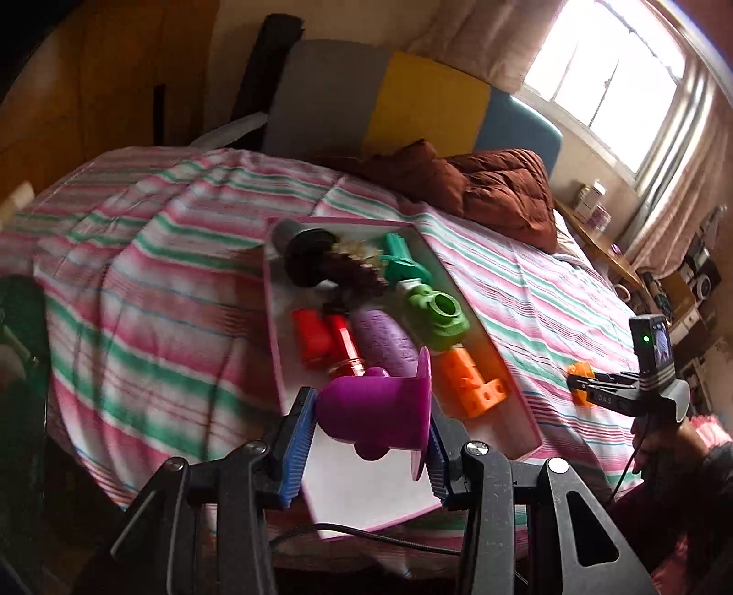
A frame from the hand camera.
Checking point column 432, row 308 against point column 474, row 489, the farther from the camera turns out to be point column 432, row 308.
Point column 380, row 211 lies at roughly 16.1 inches from the camera.
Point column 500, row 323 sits 12.5 inches from the camera.
